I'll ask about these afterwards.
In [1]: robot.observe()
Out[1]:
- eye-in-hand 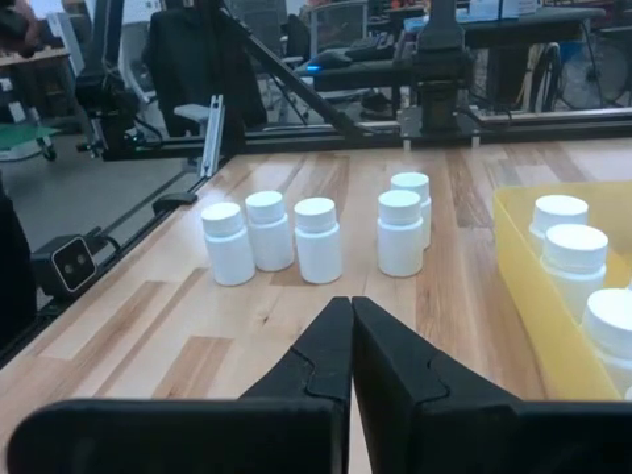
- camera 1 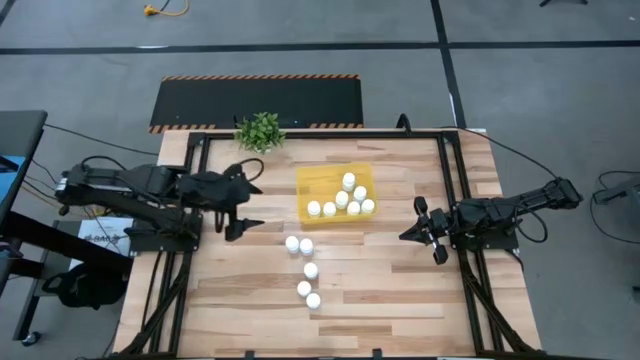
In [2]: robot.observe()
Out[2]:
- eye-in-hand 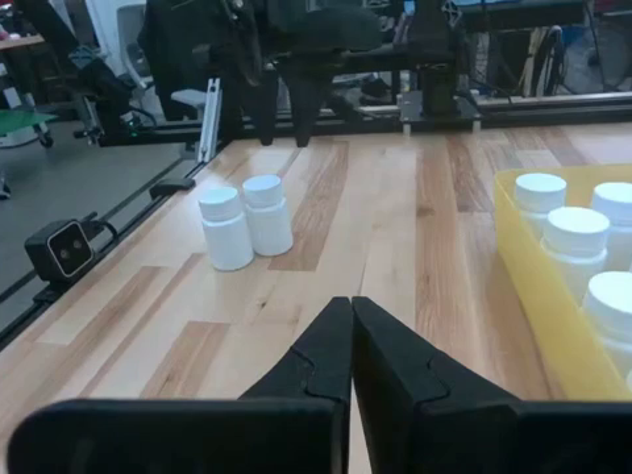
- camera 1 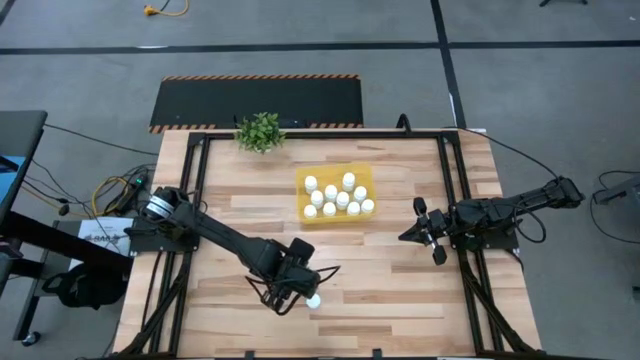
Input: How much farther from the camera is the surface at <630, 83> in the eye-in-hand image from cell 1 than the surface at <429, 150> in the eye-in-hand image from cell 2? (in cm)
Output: 240.5 cm
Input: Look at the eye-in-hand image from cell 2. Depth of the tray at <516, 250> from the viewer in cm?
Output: ~31.9 cm
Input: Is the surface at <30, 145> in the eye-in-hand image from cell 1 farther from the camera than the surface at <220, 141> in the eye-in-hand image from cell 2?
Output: Yep
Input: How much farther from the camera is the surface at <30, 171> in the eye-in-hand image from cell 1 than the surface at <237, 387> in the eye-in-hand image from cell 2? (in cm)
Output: 340.1 cm
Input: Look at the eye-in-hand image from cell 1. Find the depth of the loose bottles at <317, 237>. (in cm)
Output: ~36.7 cm
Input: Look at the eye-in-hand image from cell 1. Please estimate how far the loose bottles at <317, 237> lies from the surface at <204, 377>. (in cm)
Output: ~14.4 cm
